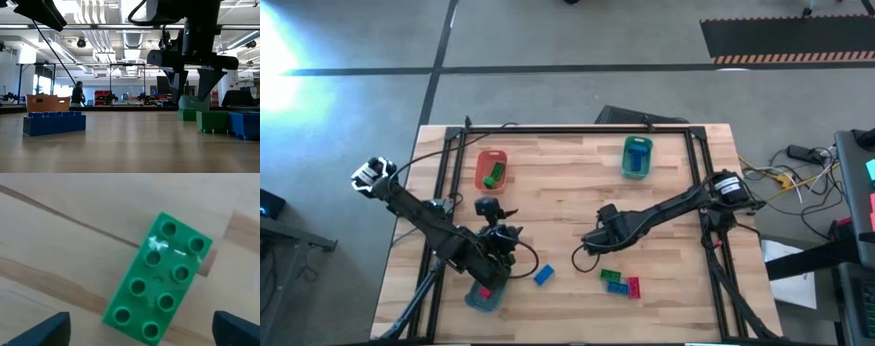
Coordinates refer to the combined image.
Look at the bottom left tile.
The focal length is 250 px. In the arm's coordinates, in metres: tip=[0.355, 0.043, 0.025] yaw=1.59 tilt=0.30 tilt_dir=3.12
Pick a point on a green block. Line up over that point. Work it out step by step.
Green block: pixel (158, 280)
Spot straight below the gripper: (145, 317)
Error right in the image ≈ 0.006 m
Error up in the image ≈ 0.018 m
Image right, in the arm's axes = (cos(yaw), sin(yaw)) = (cos(1.59), sin(1.59)) = (-0.019, 1.000)
Image up, in the arm's axes = (-sin(yaw), cos(yaw)) = (-1.000, -0.019)
Move = error right × image right + error up × image up = 0.006 × (-0.019, 1.000) + 0.018 × (-1.000, -0.019) = (-0.018, 0.006) m
Target = tip + move = (0.355, 0.043) + (-0.018, 0.006) = (0.337, 0.049) m
Length of the move = √((-0.018)² + 0.006²) = 0.019 m
Lined up already (within 0.02 m)? 0.019 < 0.02, so yes
